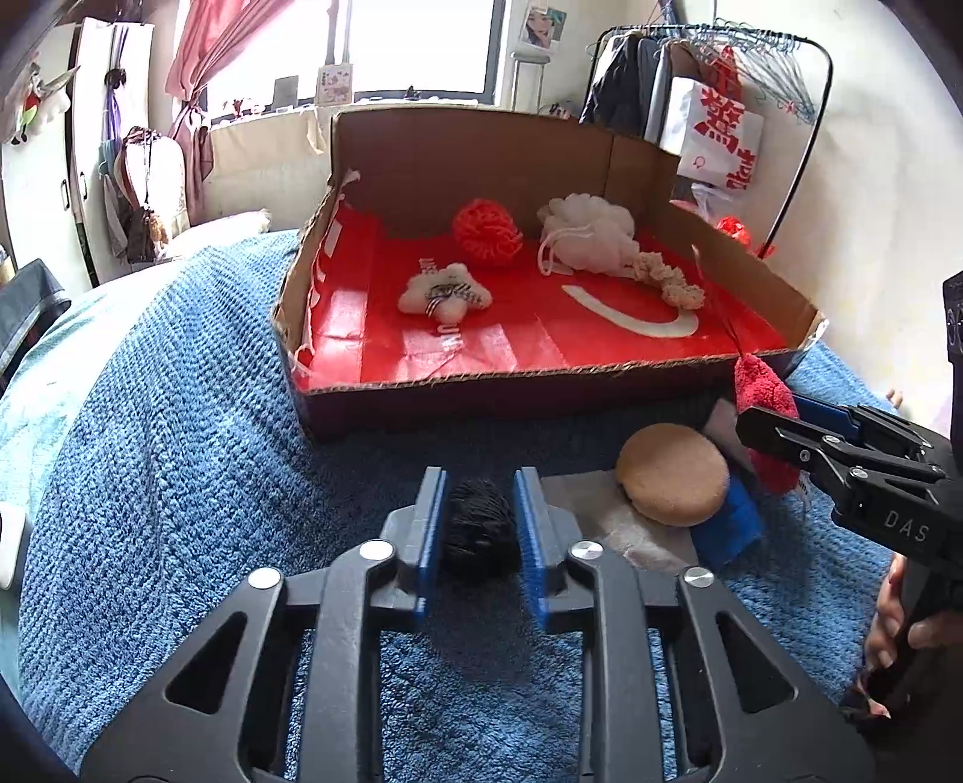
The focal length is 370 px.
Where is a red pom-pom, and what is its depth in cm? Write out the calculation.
Location: (486, 232)
Edge pixels: (460, 248), (513, 221)
Span in pixels = √((513 - 460)² + (248 - 221)²) = 59 px
Real span ≈ 4.8 cm
Distance from the camera = focal length × real span / span in pixels = 370 × 4.8 / 59 = 30.1 cm
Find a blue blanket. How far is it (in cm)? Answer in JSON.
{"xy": [188, 479], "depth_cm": 12.5}
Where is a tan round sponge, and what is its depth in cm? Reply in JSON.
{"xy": [670, 471], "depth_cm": 14.2}
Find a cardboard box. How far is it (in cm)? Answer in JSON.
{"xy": [422, 161], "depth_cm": 30.4}
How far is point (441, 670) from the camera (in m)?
0.095
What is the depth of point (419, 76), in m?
1.356
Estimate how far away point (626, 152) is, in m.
0.328
